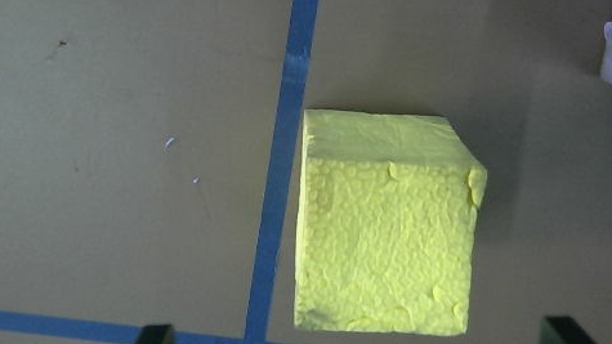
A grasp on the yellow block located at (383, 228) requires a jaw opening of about 5.6 centimetres.
